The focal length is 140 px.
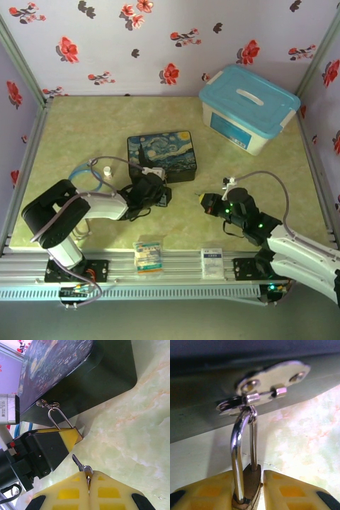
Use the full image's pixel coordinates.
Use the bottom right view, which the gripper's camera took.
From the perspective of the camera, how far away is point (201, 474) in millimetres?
94

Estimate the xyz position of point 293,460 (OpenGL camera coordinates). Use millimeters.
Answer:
(35, -32, -128)

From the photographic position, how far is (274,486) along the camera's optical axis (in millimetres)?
68

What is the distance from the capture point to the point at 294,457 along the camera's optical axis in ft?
0.42

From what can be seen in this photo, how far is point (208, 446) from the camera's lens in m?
0.10

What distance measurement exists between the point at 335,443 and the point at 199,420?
15.0 centimetres

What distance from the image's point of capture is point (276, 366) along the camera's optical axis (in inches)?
1.33

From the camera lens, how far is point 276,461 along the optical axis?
0.12m

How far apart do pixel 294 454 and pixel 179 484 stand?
0.10m

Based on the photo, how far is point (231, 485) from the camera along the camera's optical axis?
68 mm

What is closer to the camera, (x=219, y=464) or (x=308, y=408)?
(x=219, y=464)

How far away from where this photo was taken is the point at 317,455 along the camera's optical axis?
0.465ft

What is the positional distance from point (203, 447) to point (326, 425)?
130 mm

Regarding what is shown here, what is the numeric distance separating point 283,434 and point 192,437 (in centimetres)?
7.8

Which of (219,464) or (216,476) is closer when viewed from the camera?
(216,476)

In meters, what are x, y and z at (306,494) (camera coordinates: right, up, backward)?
(0.023, -0.030, -0.062)

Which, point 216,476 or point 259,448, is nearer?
point 216,476
